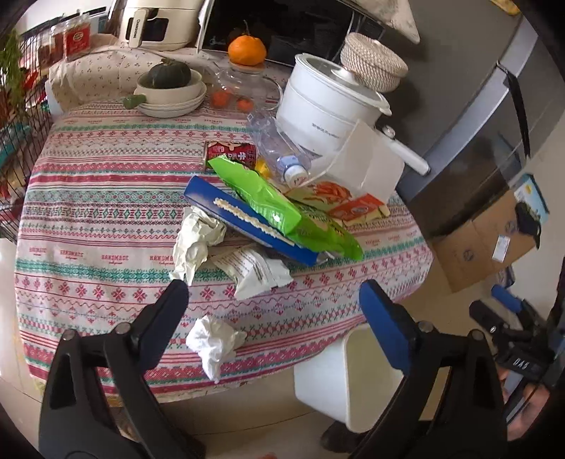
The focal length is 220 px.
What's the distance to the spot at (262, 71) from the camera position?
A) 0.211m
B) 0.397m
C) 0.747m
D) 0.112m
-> B
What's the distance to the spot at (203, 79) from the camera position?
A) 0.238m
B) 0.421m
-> B
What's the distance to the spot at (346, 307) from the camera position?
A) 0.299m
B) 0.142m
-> A
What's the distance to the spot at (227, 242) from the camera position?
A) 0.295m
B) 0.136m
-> A
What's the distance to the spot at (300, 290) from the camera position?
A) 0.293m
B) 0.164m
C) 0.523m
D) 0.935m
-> A
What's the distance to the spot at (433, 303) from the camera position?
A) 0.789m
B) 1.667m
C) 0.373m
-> A
